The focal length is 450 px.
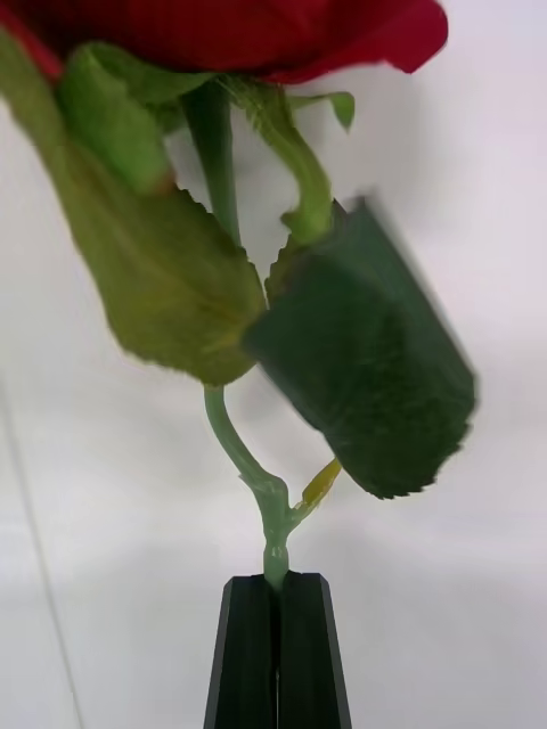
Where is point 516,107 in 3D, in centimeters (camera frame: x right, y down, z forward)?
(7.4, -7.7, 13.2)

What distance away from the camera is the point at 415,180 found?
139mm

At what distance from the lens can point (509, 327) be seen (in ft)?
0.489

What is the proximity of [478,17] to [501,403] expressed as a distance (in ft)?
0.390

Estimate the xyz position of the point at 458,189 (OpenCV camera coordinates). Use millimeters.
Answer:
(60, -55, 139)

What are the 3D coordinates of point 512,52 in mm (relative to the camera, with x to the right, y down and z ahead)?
(70, -90, 128)

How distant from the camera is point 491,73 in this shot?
0.426 ft

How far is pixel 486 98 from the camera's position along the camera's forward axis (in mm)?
132

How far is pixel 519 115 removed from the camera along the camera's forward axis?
132 mm

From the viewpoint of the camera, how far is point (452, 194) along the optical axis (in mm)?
140

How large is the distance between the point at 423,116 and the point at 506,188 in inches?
1.35

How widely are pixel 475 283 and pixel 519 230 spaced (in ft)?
0.067

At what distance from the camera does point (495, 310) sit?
0.148 m

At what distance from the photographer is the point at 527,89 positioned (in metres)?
0.130

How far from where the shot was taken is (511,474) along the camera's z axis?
16.2 cm
